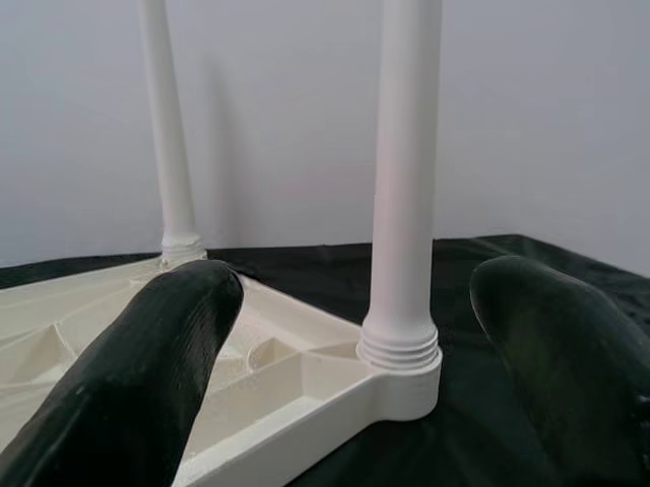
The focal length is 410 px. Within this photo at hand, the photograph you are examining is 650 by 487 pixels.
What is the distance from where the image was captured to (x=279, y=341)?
0.33 m

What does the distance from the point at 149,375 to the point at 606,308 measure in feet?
0.24

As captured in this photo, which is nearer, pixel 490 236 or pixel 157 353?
pixel 157 353

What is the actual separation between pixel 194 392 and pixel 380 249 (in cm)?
18.8

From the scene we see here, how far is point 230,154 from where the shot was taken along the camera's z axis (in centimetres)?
61.0

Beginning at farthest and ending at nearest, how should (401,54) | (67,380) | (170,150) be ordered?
(170,150) > (401,54) > (67,380)

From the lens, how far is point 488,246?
0.64 metres

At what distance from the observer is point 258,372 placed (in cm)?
26.8

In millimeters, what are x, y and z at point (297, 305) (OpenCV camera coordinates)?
(-25, 60, 353)

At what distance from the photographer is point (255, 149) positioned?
610mm

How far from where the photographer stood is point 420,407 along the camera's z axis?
0.26 meters

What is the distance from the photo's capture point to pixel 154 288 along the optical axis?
0.07 m

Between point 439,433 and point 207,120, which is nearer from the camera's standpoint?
point 439,433

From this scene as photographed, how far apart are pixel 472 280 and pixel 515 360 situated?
0.02 meters

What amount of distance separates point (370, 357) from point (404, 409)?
3.8 cm

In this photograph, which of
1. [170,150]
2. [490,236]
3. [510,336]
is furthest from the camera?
[490,236]

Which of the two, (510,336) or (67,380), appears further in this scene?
(510,336)

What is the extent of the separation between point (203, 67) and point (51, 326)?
40.3cm

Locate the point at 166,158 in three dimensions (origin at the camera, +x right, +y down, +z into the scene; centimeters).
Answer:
(-17.7, -8.6, 45.2)

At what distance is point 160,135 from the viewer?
17.54 inches

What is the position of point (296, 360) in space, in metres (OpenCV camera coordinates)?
(-0.021, 0.086, 0.285)

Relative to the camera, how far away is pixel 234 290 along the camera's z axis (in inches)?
3.75

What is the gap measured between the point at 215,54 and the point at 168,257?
1.004 feet
